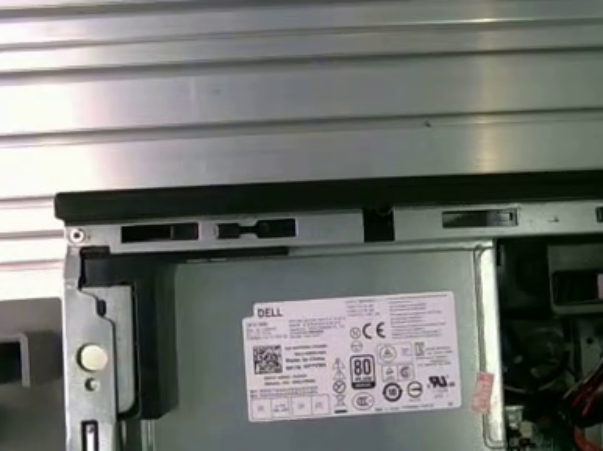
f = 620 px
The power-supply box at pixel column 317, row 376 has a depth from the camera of 21.9 centimetres.
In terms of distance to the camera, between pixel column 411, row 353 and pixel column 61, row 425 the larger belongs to pixel column 61, row 425.
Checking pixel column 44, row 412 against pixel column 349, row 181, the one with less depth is pixel column 349, row 181.
